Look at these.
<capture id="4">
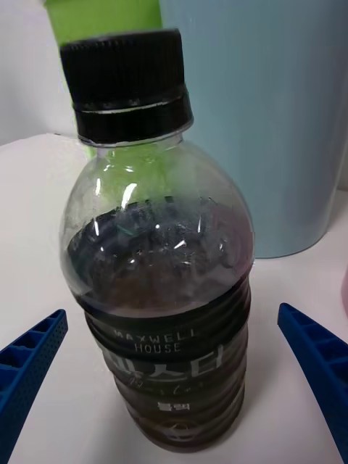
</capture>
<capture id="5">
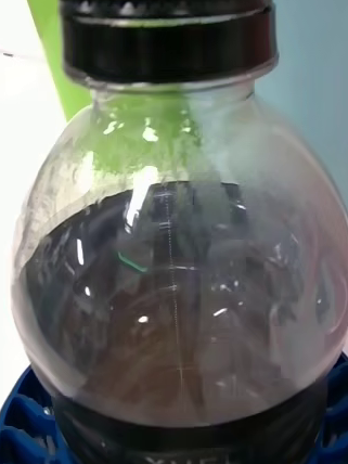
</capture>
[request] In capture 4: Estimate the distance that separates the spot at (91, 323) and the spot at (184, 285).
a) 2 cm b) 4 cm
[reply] b
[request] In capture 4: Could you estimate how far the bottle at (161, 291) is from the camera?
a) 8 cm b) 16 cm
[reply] a
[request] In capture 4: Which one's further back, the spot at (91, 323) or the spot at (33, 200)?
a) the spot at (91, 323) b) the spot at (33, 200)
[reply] b
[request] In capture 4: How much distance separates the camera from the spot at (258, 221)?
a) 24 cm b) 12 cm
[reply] a
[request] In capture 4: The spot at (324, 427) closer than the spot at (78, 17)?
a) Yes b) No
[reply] a
